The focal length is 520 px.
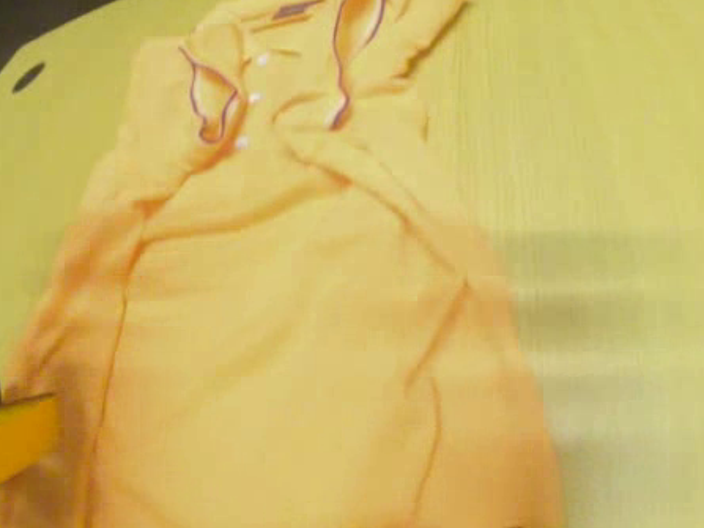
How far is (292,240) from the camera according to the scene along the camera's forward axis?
225 millimetres

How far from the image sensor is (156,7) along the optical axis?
19.29 inches

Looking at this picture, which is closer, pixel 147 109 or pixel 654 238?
pixel 654 238

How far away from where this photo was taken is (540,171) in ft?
0.719

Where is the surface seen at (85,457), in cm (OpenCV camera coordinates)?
(-13.3, 9.7, 20.2)

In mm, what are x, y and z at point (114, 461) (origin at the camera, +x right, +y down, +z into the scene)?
(-114, 96, 198)

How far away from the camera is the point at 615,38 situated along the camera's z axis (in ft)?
0.868

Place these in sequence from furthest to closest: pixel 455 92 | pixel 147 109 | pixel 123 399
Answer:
pixel 147 109, pixel 455 92, pixel 123 399

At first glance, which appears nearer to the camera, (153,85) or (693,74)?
(693,74)

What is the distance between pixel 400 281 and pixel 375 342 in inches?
1.15

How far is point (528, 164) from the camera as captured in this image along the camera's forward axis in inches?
8.79

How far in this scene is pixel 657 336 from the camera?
16.4 centimetres

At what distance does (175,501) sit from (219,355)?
74 mm

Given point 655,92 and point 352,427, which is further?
point 655,92

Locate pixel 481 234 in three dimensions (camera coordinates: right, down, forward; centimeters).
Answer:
(5.1, -1.4, 19.7)

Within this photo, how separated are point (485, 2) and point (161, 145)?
9.83 inches

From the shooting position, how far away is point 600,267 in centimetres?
18.5

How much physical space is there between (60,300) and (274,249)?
125mm

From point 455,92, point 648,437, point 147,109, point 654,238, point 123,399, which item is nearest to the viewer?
point 648,437

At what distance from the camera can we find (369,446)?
0.559 ft

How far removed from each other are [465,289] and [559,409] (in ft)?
0.205

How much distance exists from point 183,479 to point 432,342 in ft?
0.400

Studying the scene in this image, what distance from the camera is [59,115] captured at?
0.403 metres
